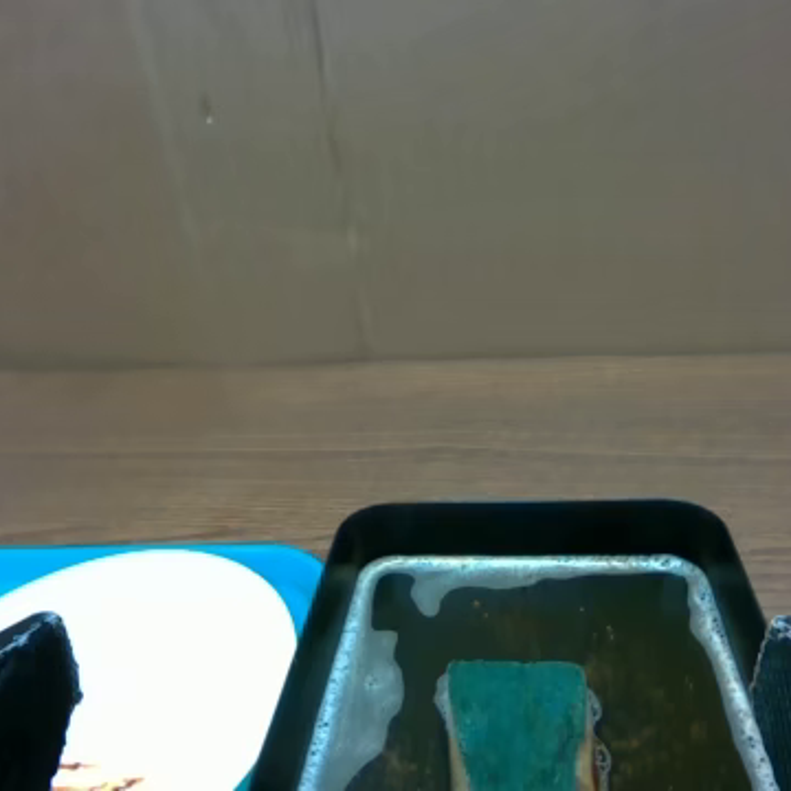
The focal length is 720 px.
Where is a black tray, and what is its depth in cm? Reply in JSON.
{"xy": [517, 528], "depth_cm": 36.6}
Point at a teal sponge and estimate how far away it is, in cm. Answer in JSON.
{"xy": [521, 721], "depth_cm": 26.4}
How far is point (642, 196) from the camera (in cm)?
54.9
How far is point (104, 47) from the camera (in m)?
0.570
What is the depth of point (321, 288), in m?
0.634
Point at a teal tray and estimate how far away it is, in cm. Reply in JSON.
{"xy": [220, 550], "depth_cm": 40.1}
